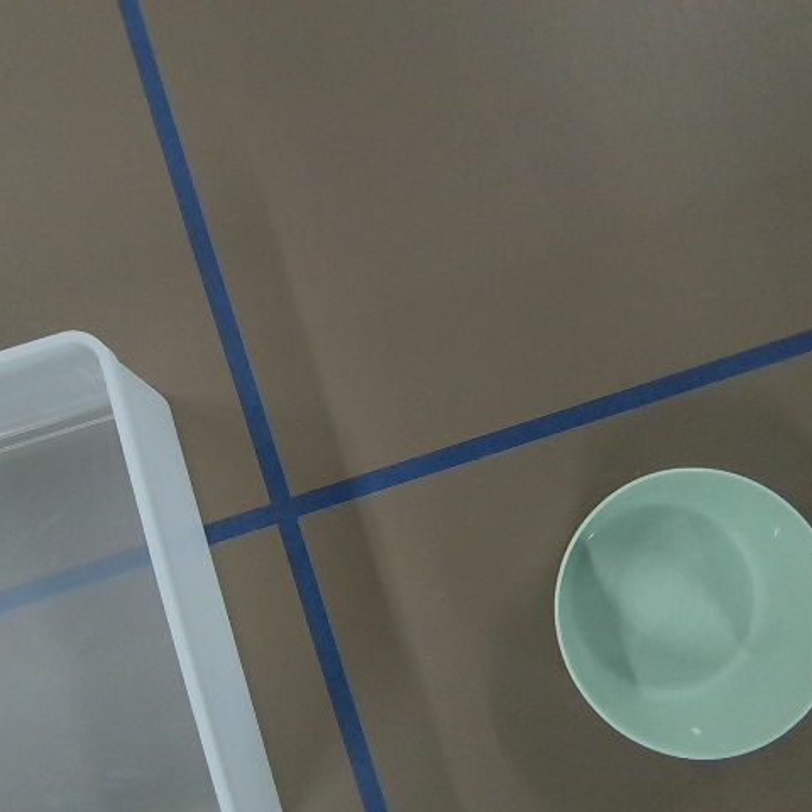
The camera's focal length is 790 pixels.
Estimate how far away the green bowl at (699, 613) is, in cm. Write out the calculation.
True span ≈ 12.4 cm
Edges: (698, 469), (698, 758)
Span in pixels = 758 - 469 = 289 px
Distance = focal length × true span / span in pixels = 790 × 12.4 / 289 = 33.9 cm
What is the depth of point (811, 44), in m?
0.395
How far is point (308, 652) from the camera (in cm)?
37.2
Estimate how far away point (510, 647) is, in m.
0.370
